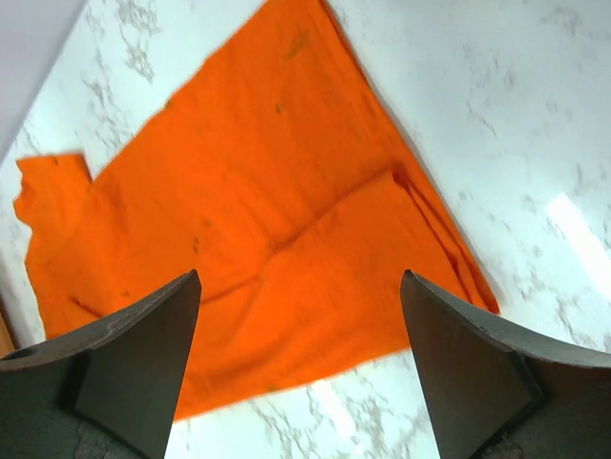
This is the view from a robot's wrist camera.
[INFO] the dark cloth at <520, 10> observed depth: Not in the image.
[INFO] the point at <252, 39> depth value: 32 cm.
[INFO] the point at <27, 125> rearward offset from the orange cloth at <277, 220>: 19 cm.
